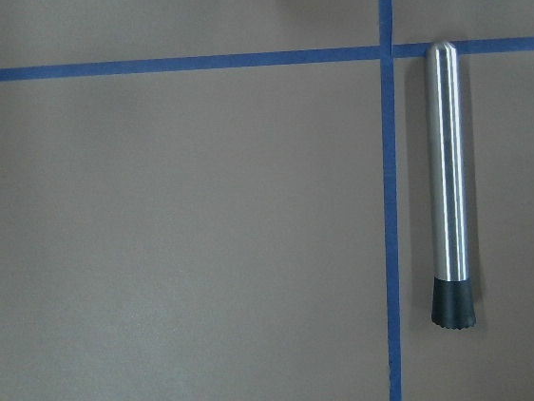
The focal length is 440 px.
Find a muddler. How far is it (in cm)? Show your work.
Pixel: (447, 181)
Edge pixels: (436, 43), (454, 328)
Size in the image = √((454 - 436)² + (328 - 43)²) = 286 px
Real size ≈ 21.1 cm
Depth = focal length × real size / size in the image = 440 × 21.1 / 286 = 32.5 cm
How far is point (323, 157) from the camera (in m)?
0.35
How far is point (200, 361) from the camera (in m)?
0.37
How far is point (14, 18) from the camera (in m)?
0.35
